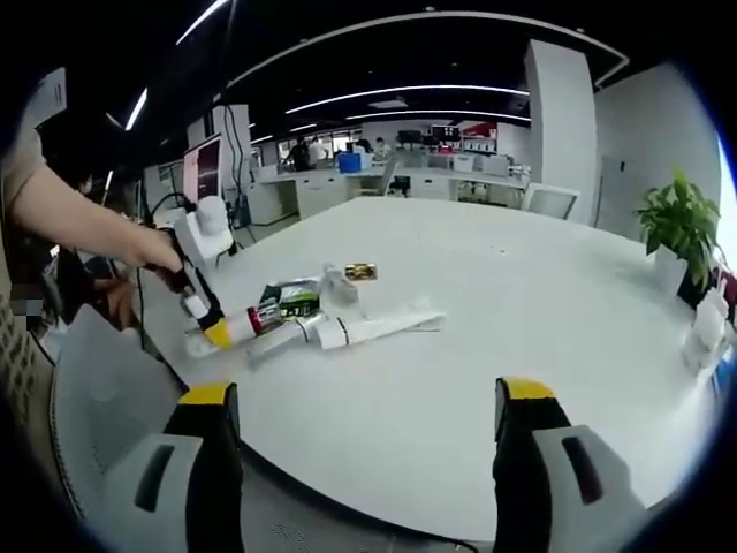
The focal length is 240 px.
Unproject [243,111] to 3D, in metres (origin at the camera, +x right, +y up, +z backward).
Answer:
(-2.483, 3.369, -3.625)

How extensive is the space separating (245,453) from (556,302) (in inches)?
20.67

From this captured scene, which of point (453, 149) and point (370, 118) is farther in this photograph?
point (370, 118)

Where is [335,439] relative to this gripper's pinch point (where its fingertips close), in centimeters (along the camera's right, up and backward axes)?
(-4.1, -10.4, -7.0)

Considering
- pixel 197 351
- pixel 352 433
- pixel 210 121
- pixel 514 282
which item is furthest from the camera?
pixel 210 121

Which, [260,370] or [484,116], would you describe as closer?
[260,370]

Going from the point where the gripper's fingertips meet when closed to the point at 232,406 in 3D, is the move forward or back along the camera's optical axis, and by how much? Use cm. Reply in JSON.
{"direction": "back", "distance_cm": 4.9}

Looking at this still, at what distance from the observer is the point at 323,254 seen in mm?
607

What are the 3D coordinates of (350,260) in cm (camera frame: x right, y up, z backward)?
(-3.5, 3.6, -55.9)

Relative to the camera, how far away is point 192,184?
64.8 centimetres

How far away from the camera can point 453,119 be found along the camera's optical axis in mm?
4817

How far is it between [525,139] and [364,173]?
4.82m

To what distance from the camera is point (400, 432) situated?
7.91 inches

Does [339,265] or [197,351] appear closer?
[197,351]

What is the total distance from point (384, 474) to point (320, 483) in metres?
0.06

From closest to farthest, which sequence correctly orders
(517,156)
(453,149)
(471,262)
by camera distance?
(471,262) → (453,149) → (517,156)

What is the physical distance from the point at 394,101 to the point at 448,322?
19.968 feet

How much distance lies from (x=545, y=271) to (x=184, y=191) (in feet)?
3.85

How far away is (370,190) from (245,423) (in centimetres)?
273.6

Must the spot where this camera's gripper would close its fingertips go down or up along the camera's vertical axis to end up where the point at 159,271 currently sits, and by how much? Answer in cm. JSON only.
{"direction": "up", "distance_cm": 6.3}

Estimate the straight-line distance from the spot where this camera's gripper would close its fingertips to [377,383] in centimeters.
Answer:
14.8

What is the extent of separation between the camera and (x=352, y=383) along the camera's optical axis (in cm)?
26.2

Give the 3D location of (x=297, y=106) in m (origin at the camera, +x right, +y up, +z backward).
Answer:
(-1.536, 3.848, -4.353)

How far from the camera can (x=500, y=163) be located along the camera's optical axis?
99.35 inches

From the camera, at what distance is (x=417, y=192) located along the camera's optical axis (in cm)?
235.9

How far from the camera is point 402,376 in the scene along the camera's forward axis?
26.7cm

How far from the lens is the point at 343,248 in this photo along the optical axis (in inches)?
24.76
